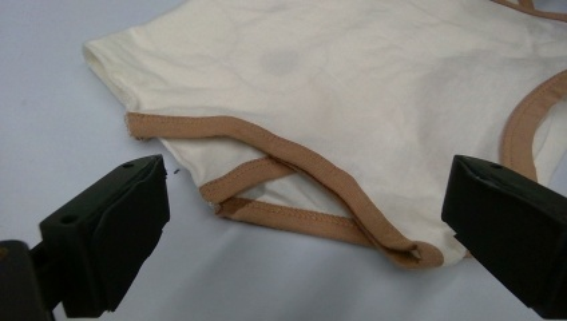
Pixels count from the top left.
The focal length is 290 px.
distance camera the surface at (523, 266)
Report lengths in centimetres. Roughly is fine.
7 centimeters
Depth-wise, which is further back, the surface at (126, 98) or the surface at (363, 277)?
the surface at (126, 98)
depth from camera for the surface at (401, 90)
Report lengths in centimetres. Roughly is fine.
17 centimeters
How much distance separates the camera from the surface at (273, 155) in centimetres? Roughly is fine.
14 centimeters
